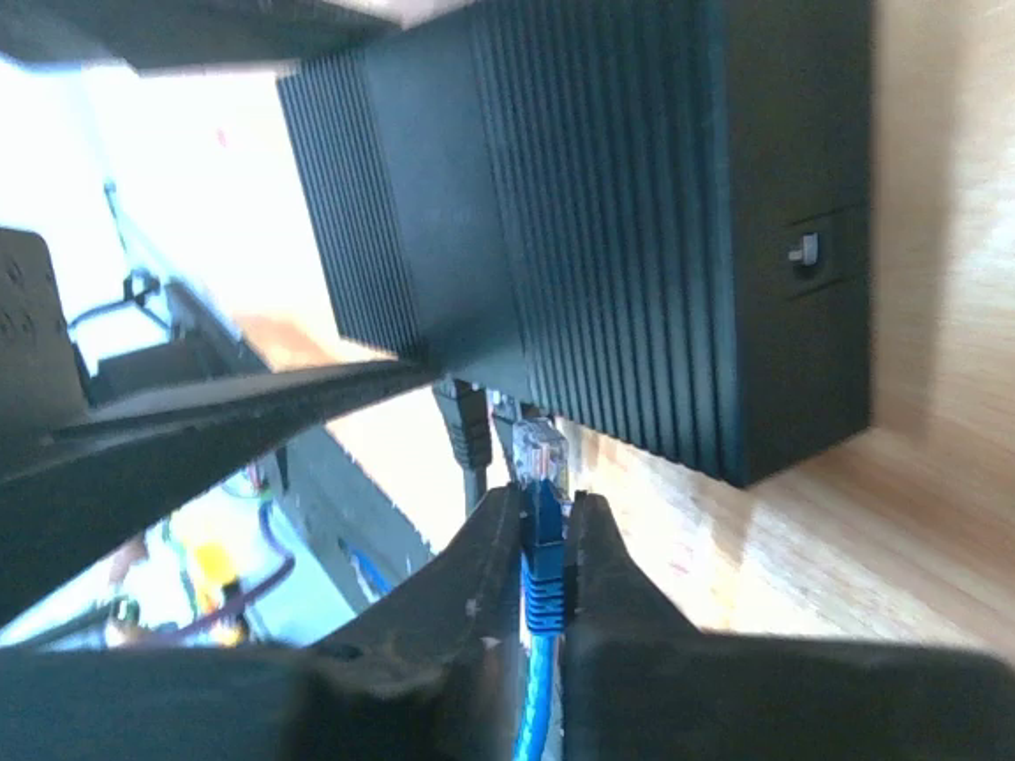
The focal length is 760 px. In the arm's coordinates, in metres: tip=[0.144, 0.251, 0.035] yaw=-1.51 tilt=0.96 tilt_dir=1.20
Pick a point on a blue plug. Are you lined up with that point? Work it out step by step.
Blue plug: pixel (543, 546)
Where the gripper would land, going straight down: (633, 465)
Gap right in the image: about 0.012 m (measured in the arm's xy plane; from this camera angle, the point appears left of the landing spot)
Gap up in the image: about 0.002 m
Image right, in the arm's axes = (cos(yaw), sin(yaw)) = (cos(-1.51), sin(-1.51)) = (0.061, -0.998)
Image up, in the arm's axes = (-sin(yaw), cos(yaw)) = (0.998, 0.061)
Move = gap right * image right + gap up * image up = 0.012 * (0.061, -0.998) + 0.002 * (0.998, 0.061) = (0.003, -0.012) m
Target = tip + move = (0.144, 0.251) + (0.003, -0.012) = (0.147, 0.239) m
Length of the move = sqrt(0.003^2 + (-0.012)^2) = 0.012 m
Lined up (within 0.02 m)? 0.012 < 0.02, so yes
